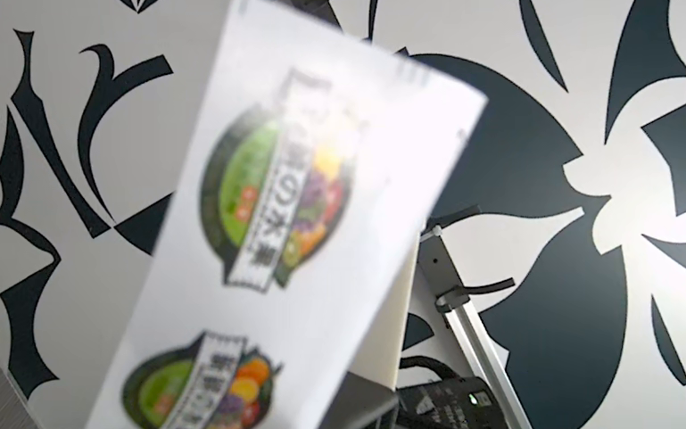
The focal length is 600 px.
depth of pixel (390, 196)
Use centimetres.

approximately 7.4 centimetres

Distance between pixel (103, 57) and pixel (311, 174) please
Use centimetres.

approximately 59.7 centimetres

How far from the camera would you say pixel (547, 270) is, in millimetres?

approximately 656 millimetres

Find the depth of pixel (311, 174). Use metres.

approximately 0.069 metres

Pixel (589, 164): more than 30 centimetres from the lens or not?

yes

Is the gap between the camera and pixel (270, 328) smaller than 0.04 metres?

no

